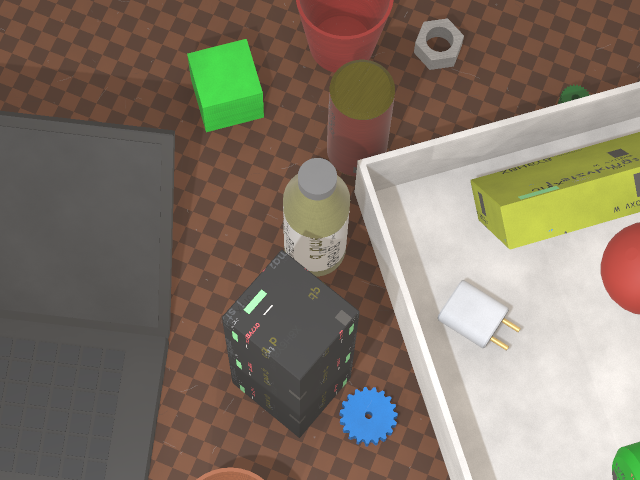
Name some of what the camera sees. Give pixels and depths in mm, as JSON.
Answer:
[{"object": "box", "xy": [290, 342], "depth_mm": 1118}, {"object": "cup", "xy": [342, 24], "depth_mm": 1420}]

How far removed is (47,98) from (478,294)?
0.42m

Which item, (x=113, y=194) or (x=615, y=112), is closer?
(x=113, y=194)

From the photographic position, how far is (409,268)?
134.6cm

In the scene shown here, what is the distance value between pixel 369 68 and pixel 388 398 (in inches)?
10.77

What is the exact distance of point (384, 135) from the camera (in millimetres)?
1309

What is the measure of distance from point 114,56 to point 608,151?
448mm

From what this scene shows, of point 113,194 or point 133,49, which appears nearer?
point 113,194

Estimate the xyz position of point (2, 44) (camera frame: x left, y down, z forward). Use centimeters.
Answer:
(28.7, -17.7, 141.3)

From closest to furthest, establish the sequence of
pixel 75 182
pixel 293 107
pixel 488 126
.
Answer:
1. pixel 75 182
2. pixel 488 126
3. pixel 293 107

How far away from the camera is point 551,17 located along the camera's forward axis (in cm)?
143.0

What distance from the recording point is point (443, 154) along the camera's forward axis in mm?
1334

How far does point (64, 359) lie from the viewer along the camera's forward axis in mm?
1306

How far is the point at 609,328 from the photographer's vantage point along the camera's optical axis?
1331 mm

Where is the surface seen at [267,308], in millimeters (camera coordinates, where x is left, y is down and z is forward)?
(38, 49, 1126)

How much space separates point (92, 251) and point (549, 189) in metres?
0.38

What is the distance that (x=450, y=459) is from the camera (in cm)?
126.0

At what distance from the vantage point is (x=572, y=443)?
129.9 cm
